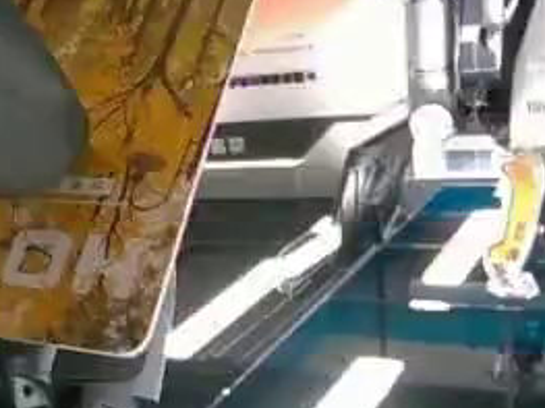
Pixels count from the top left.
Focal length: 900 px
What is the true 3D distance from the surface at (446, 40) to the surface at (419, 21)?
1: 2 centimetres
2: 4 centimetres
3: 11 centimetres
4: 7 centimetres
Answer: 4: 7 centimetres
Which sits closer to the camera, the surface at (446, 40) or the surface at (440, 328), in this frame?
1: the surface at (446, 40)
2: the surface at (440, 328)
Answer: 1: the surface at (446, 40)
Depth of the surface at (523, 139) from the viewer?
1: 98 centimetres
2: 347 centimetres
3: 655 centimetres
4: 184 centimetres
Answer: 4: 184 centimetres
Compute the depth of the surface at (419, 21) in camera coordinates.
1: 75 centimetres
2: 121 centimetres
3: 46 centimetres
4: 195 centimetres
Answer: 4: 195 centimetres
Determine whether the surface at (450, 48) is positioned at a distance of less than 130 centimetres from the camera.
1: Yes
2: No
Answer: 2: No
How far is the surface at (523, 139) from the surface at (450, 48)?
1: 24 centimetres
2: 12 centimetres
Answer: 1: 24 centimetres
